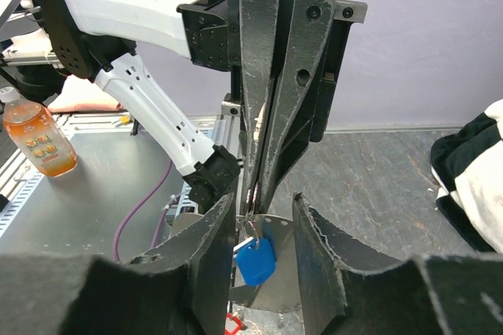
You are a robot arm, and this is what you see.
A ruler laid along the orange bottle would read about 20.1 cm.
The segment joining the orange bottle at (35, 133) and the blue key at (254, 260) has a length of 64.3 cm.
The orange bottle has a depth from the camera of 60.9 cm.
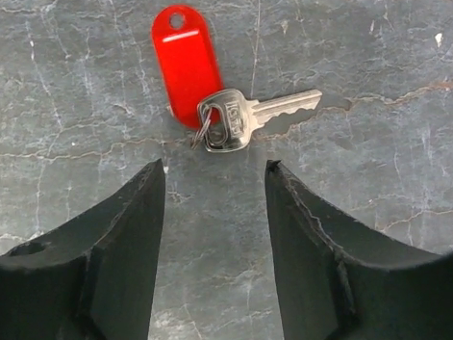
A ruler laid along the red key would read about 3.9 cm.
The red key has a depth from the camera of 16.3 cm.
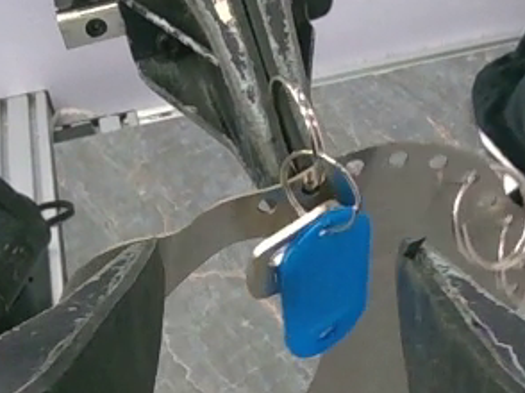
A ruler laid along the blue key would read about 2.8 cm.
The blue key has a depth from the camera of 15.3 cm.
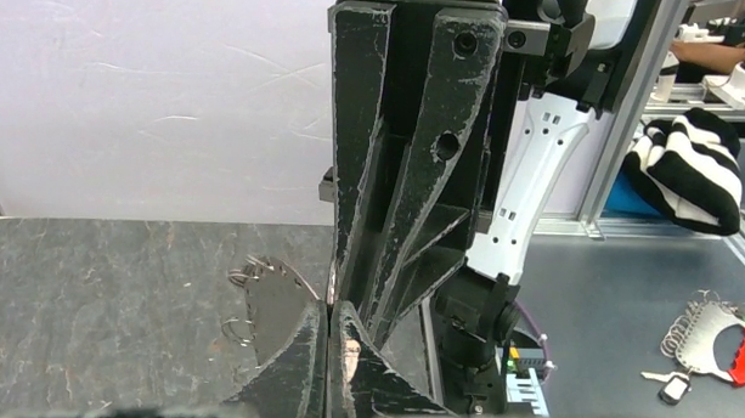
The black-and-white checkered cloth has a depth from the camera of 79.3 cm.
